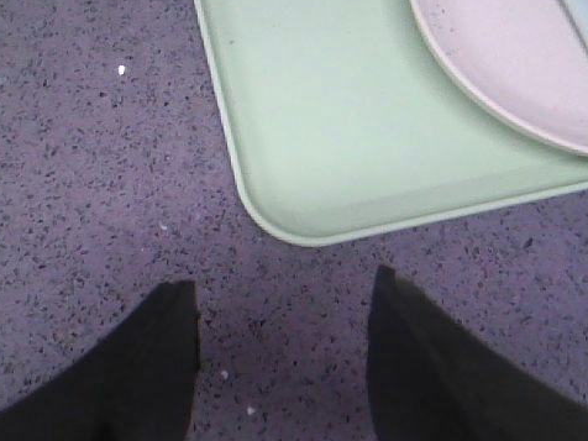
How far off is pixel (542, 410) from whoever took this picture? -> Roughly 2.9 inches.
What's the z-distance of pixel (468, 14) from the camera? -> Roughly 12.5 inches.
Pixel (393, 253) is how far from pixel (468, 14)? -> Roughly 5.5 inches.
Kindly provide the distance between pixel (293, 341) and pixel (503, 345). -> Roughly 3.6 inches.
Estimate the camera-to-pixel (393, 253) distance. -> Roughly 10.9 inches.
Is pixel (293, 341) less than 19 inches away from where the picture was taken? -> Yes.
